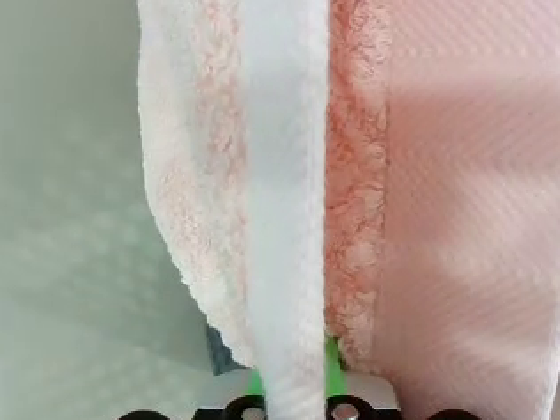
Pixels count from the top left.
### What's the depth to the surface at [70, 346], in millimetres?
It's about 506 millimetres away.

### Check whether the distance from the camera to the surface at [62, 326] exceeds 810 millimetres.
No

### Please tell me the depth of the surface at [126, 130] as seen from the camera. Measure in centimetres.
Around 47.2 centimetres.

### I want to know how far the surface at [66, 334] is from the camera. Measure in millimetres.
It's roughly 502 millimetres from the lens.

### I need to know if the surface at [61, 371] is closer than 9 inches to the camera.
No

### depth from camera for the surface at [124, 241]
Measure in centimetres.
Roughly 49.6 centimetres from the viewpoint.

